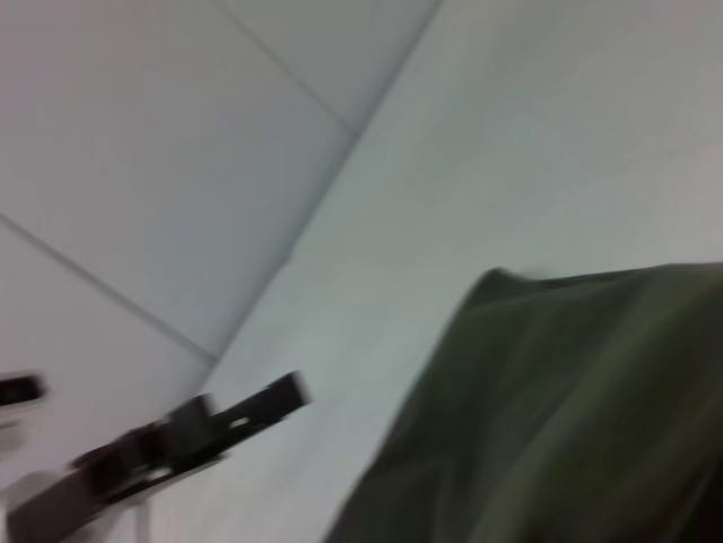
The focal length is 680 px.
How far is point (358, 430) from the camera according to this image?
51.4 cm

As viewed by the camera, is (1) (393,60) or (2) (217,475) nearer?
(2) (217,475)

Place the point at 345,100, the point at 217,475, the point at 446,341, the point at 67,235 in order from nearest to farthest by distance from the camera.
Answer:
the point at 446,341, the point at 217,475, the point at 67,235, the point at 345,100

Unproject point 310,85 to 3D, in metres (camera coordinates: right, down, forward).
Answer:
(-0.083, -0.273, 0.989)

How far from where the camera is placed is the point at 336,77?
1013 mm

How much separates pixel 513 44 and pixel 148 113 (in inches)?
17.62

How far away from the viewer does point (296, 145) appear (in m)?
0.974

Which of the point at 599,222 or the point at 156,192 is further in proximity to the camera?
the point at 156,192

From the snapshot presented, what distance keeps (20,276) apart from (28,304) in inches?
1.29

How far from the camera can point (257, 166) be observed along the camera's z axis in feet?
3.076

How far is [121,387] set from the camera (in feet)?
2.714

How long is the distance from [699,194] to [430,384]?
0.205 metres

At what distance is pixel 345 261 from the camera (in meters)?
0.757

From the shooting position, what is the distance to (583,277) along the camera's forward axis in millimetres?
428

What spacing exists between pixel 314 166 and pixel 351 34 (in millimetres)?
213

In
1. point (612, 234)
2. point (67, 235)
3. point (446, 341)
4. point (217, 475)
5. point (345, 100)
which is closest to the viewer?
point (612, 234)

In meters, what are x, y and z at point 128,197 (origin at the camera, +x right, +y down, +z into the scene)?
(-0.293, -0.095, 0.842)

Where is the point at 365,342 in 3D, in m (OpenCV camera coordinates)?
(-0.002, 0.059, 0.599)

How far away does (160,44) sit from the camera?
869 mm

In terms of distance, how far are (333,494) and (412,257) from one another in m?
0.234

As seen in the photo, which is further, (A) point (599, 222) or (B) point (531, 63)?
(B) point (531, 63)

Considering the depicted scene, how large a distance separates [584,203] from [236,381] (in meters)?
0.464

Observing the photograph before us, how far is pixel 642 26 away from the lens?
566 mm
